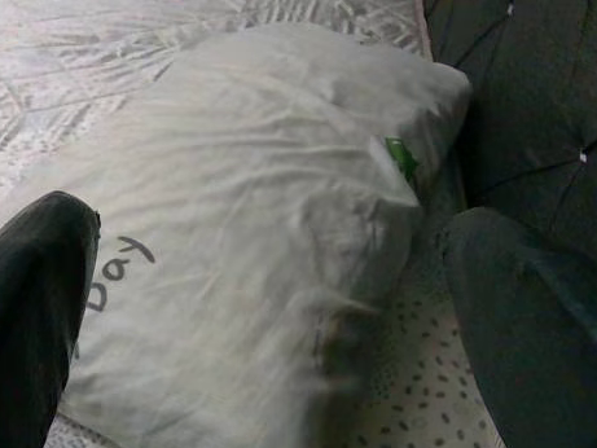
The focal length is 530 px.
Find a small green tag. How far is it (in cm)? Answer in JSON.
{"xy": [408, 165], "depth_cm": 47.9}
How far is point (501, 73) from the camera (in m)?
0.598
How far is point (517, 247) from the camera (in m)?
0.078
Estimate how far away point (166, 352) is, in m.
0.330
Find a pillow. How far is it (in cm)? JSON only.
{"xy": [249, 190], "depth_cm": 39.8}
